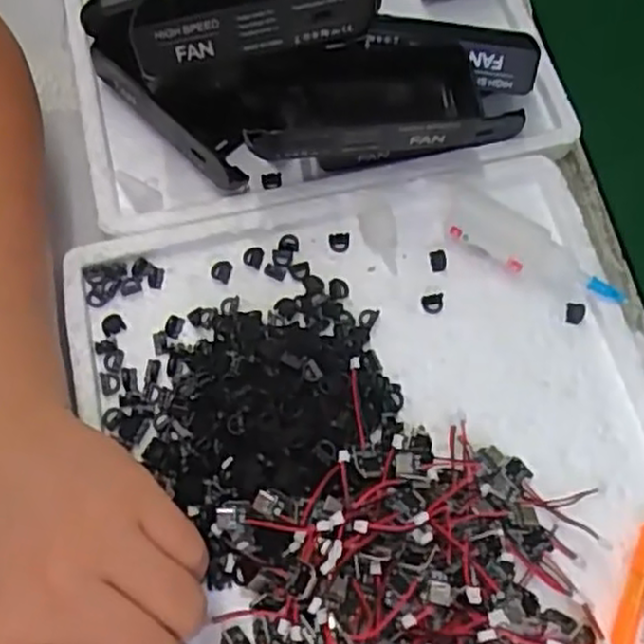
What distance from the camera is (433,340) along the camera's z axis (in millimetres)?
354

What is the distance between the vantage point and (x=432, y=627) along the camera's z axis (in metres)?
0.296

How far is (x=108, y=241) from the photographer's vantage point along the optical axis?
0.351m

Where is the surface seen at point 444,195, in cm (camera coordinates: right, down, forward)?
(6.1, -6.4, 37.3)

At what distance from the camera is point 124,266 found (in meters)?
0.353

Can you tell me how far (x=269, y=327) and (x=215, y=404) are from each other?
0.044 metres

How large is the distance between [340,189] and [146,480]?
172 millimetres

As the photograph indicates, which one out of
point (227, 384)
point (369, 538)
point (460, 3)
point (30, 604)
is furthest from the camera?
point (460, 3)

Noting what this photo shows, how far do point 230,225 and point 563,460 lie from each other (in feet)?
0.612

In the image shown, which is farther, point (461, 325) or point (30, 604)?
point (461, 325)

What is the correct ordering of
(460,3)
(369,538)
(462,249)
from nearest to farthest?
(369,538) → (462,249) → (460,3)

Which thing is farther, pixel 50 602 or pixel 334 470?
pixel 334 470

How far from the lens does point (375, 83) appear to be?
1.154ft

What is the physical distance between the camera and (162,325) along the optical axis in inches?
13.61

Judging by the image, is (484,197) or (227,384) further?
(484,197)

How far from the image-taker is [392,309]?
0.355 m

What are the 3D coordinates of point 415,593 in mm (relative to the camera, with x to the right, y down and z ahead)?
(36, 104, 298)

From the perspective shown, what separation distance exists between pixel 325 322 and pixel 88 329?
11.0 cm

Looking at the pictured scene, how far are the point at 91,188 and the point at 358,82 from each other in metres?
0.141

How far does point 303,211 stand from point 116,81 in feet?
0.390

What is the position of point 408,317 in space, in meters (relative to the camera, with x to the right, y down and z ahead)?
(0.041, -0.003, 0.355)

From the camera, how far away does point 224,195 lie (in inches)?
14.44

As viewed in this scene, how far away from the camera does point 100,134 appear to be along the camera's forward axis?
0.378 meters
